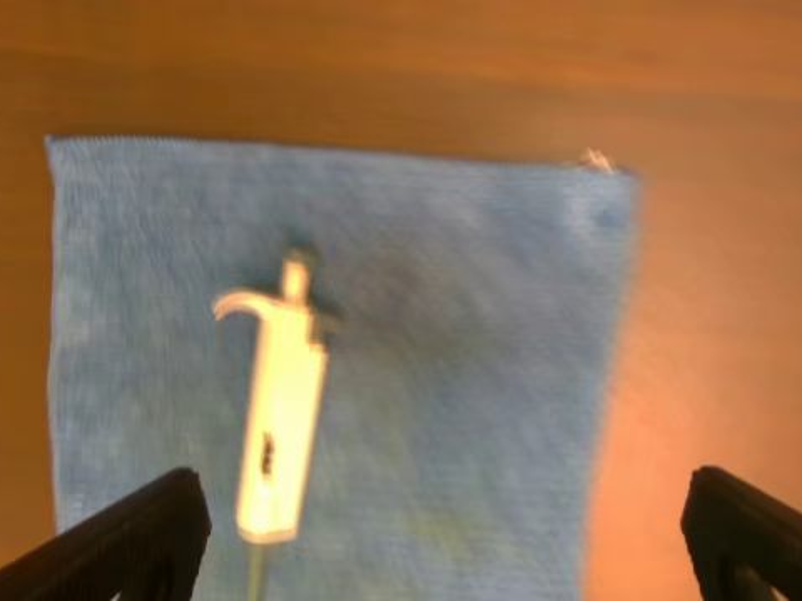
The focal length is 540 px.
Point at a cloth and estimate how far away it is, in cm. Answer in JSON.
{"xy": [460, 318], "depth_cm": 27.9}
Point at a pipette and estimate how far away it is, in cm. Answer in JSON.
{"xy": [279, 424], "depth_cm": 26.6}
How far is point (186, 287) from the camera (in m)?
0.280
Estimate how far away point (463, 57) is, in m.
0.266
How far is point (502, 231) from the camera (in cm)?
27.2
